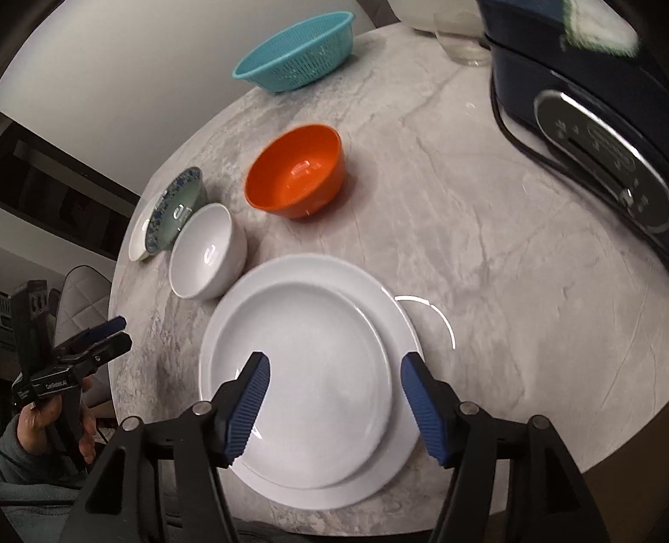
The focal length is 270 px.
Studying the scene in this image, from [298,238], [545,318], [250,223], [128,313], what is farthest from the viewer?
[128,313]

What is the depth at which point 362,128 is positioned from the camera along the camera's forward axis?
0.944 feet

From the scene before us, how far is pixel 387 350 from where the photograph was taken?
173 millimetres

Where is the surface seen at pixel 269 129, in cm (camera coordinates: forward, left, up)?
(37.6, 10.5, 23.3)

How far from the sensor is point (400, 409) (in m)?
0.155

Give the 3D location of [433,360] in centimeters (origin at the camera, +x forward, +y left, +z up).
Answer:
(17.7, -7.3, -6.4)

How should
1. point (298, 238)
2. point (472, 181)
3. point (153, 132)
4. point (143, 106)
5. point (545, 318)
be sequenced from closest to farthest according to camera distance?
point (545, 318) → point (472, 181) → point (298, 238) → point (143, 106) → point (153, 132)

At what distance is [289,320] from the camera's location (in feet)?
0.761

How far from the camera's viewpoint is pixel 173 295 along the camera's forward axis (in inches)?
13.38

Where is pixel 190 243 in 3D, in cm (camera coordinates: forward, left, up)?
(29.3, 17.8, 3.7)

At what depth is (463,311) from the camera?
0.588 feet

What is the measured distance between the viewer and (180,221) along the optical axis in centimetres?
37.5

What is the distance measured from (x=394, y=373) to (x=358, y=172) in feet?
0.655

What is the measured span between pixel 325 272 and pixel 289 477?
17.7cm

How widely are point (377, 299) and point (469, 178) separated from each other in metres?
0.144

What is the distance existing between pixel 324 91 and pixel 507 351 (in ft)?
1.402

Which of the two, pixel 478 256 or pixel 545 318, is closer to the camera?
pixel 545 318

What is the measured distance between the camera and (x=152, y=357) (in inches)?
12.77

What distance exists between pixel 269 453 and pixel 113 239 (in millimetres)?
3562

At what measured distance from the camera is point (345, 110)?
12.42 inches

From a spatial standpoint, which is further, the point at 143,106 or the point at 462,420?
the point at 143,106

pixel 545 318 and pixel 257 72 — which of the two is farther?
pixel 257 72

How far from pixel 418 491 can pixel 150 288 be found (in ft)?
1.568
